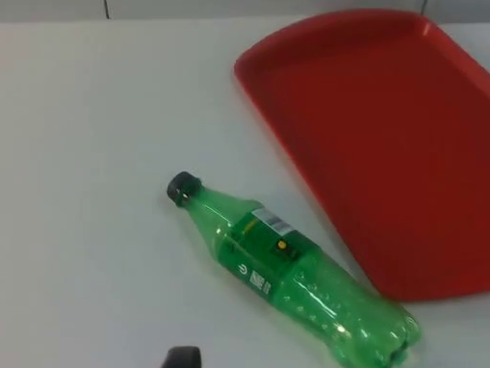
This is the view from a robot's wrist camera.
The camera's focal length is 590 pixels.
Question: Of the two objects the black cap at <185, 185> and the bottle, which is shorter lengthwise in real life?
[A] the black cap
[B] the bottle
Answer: A

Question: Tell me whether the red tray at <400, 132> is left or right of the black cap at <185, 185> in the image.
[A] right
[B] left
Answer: A

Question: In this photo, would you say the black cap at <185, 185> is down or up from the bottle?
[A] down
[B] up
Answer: B

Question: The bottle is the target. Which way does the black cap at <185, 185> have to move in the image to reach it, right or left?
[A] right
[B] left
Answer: A

